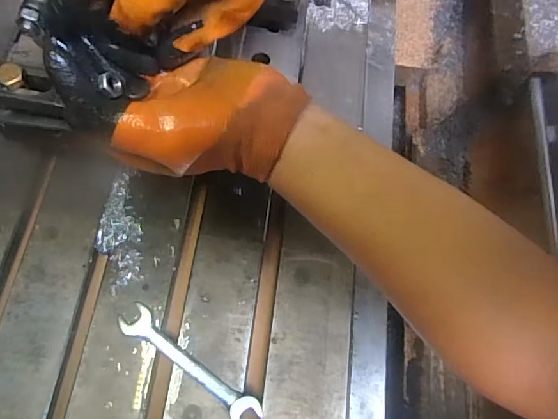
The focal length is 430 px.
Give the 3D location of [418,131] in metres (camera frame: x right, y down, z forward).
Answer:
(0.380, -0.212, 1.233)

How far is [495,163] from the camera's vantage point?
1050 mm

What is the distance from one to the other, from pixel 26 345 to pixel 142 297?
5.20 inches

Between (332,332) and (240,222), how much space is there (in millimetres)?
166

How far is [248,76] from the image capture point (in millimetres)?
271

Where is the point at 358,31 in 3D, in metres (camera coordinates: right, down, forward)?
(0.115, -0.260, 0.662)

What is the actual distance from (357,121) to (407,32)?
2.823 feet

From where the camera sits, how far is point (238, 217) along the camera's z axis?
52.5 cm

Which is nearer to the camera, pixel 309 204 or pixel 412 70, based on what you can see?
pixel 309 204

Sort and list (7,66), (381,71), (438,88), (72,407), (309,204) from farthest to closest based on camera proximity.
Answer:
(438,88), (381,71), (72,407), (7,66), (309,204)

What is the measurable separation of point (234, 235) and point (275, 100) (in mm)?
273

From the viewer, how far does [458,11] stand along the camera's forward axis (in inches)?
52.22

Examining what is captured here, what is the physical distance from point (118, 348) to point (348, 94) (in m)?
0.444

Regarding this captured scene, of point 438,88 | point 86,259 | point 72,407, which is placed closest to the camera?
point 72,407

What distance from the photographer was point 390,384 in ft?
3.358

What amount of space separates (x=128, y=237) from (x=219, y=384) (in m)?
0.198

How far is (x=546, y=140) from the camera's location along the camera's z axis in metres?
0.788

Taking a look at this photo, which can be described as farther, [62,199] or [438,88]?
[438,88]

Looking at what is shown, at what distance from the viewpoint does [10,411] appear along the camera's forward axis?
1.388 feet

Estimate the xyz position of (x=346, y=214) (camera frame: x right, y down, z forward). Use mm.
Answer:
(41, 4, 272)

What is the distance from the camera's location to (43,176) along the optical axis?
529mm

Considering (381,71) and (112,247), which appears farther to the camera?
(381,71)

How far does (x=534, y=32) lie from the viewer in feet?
2.661
